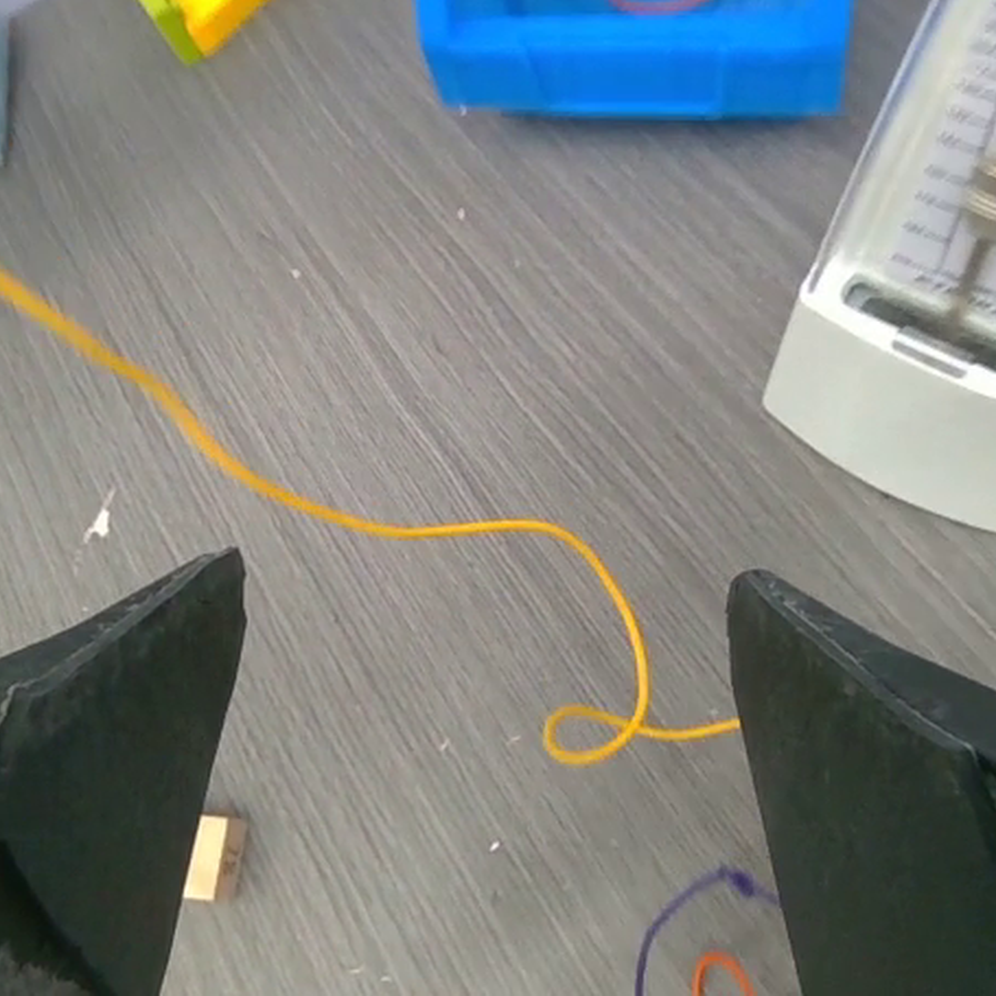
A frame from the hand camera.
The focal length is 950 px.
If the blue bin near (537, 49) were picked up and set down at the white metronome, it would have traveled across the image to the right.
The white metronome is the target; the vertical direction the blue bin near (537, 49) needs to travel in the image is down.
